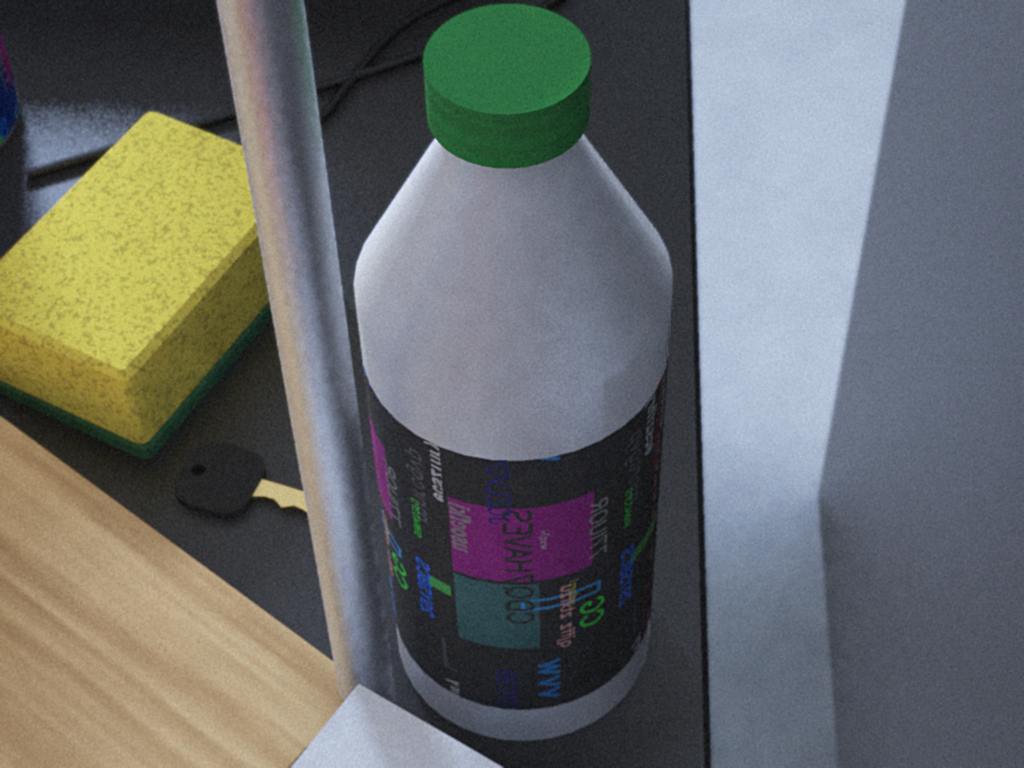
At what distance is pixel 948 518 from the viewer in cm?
94.4

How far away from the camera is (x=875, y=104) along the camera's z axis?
70.10 inches

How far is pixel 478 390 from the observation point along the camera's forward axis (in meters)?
0.359

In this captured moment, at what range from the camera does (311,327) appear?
1.125 feet

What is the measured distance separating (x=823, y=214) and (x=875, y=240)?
486 millimetres

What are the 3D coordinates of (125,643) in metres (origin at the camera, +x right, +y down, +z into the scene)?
(-0.095, 0.064, 0.463)

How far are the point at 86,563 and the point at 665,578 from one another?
14.9 centimetres

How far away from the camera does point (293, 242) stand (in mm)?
326

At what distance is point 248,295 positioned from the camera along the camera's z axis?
533mm

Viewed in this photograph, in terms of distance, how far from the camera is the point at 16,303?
1.664 ft

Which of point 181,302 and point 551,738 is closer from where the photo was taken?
point 551,738

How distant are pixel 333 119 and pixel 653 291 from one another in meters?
0.261

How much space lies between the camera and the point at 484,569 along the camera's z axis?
1.329 ft

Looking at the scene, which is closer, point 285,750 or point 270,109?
point 270,109

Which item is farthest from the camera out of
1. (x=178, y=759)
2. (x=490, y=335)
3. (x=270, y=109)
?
(x=178, y=759)

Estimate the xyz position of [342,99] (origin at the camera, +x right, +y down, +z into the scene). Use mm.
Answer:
(-55, -92, 609)

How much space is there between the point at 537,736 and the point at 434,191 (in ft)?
0.542
